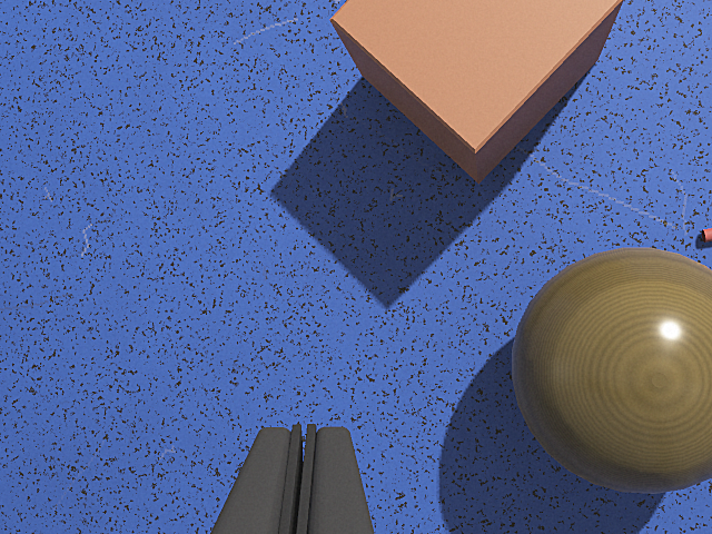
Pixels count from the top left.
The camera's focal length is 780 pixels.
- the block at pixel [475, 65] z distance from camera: 17.5 cm.
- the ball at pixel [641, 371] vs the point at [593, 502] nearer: The ball at pixel [641, 371].
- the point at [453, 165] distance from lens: 22.2 cm.
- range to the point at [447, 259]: 22.1 cm.
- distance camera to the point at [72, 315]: 24.0 cm.
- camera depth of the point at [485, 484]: 21.6 cm.
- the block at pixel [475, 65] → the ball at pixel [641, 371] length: 7.5 cm.
